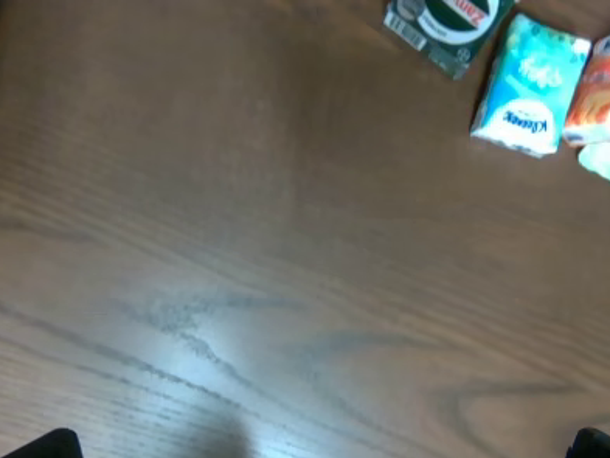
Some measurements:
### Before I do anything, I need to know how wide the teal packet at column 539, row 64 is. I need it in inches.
about 2.0 in

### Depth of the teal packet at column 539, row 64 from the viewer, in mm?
about 314 mm

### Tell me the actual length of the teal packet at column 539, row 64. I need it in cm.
about 7.6 cm

